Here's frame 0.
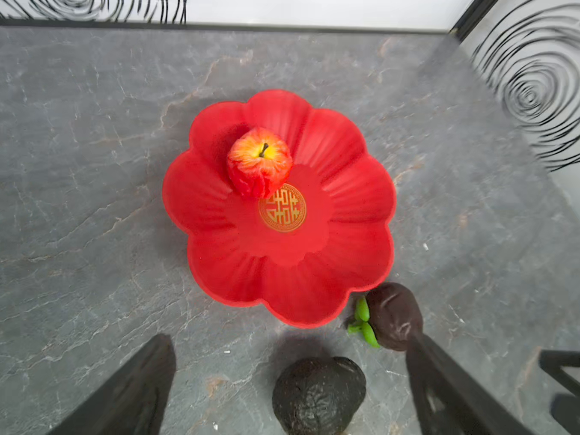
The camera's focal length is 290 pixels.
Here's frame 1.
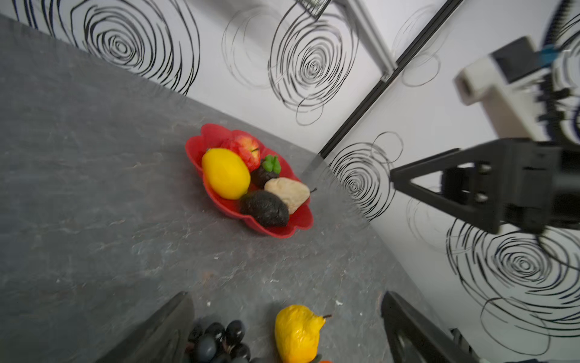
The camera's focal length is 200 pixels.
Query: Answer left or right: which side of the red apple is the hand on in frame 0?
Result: right
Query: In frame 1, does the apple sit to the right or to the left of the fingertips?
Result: left
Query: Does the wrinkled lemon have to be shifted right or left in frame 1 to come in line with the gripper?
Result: right
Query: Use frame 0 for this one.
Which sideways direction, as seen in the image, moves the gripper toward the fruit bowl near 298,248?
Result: right
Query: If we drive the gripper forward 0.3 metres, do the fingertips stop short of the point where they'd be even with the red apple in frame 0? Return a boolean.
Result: false
